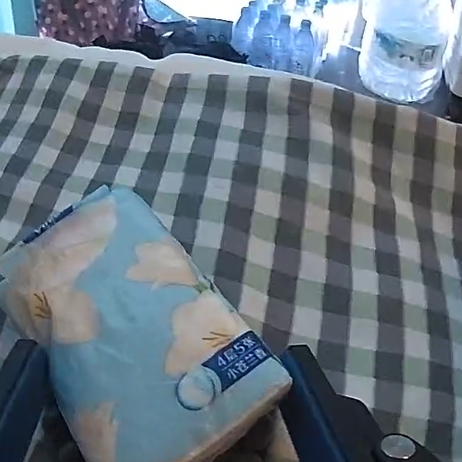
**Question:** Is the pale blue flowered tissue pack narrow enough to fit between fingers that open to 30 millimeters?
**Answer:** No

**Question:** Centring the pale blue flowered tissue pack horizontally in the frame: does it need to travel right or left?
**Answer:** right

